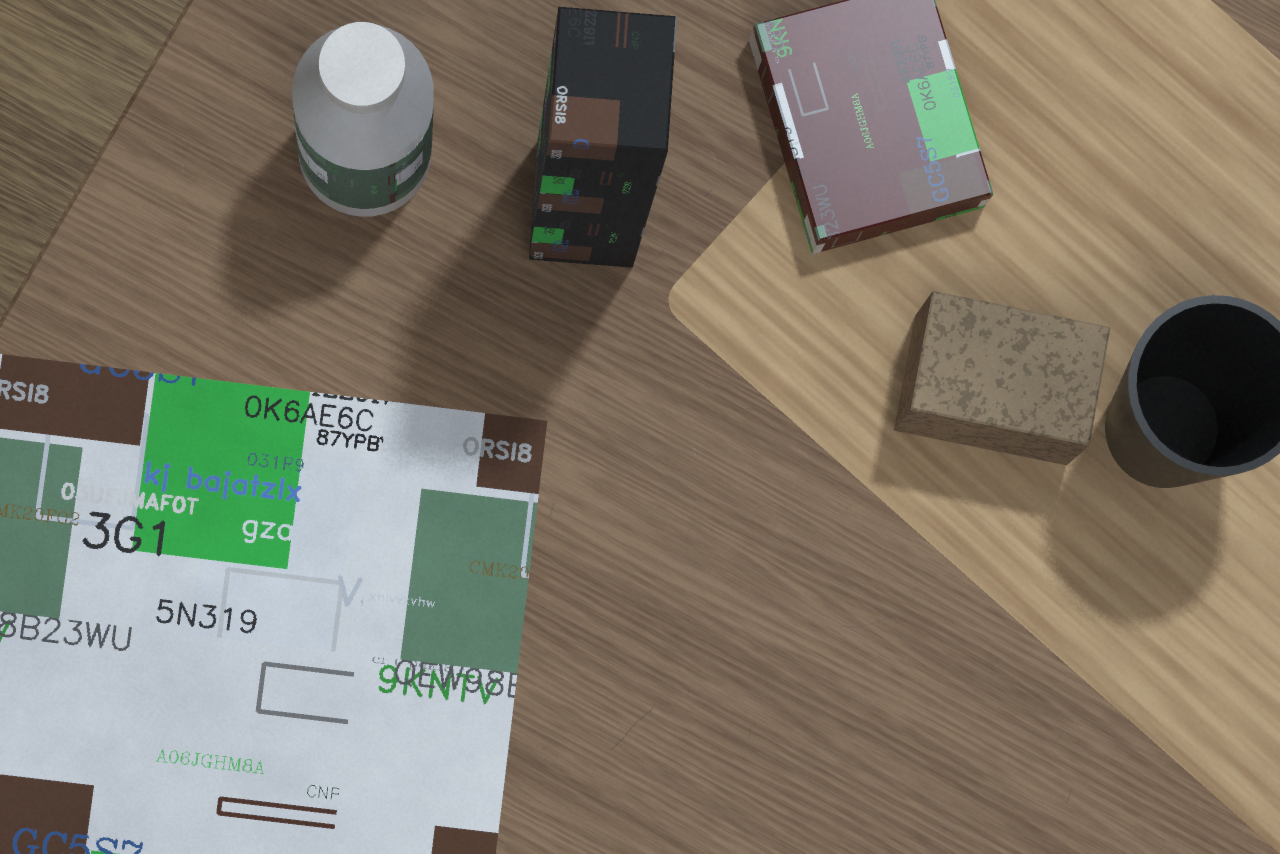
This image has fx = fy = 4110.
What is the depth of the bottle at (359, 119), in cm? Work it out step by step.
Real span: about 4.9 cm
Endpoints: (294, 119), (432, 119)
Span in the image = 432 - 294 = 138 px
Depth = focal length * real span / span in the image = 4110 * 4.9 / 138 = 145.9 cm
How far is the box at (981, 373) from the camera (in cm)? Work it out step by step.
Real span: about 7.3 cm
Endpoints: (907, 359), (1097, 397)
Span in the image = sqrt((1097 - 907)^2 + (397 - 359)^2) = 194 px
Depth = focal length * real span / span in the image = 4110 * 7.3 / 194 = 154.7 cm
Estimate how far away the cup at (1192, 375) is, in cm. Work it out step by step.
Real span: about 6.7 cm
Endpoints: (1192, 299), (1192, 483)
Span in the image = 483 - 299 = 184 px
Depth = focal length * real span / span in the image = 4110 * 6.7 / 184 = 149.7 cm
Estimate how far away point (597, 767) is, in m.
1.545
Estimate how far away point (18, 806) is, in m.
1.530
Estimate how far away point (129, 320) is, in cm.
156.0
